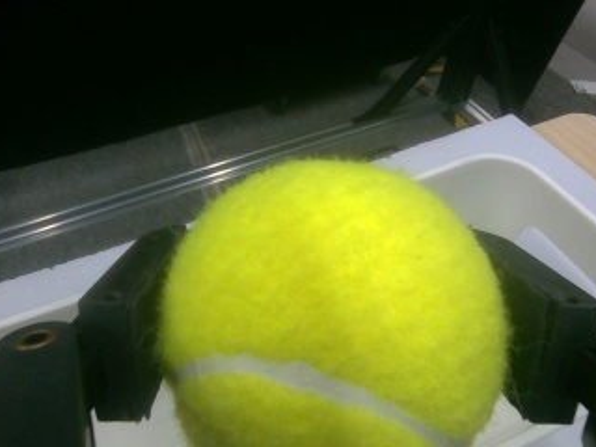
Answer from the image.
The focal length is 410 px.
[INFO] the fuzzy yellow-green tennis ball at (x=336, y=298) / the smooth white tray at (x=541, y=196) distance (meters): 0.16
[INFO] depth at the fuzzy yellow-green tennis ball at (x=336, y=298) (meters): 0.05
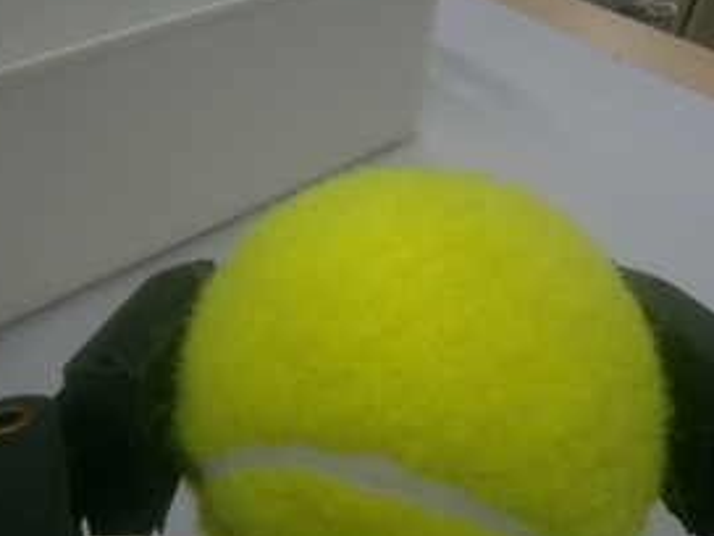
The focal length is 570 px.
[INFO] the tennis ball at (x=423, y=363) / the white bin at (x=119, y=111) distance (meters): 0.17
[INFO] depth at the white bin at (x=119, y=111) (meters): 0.18
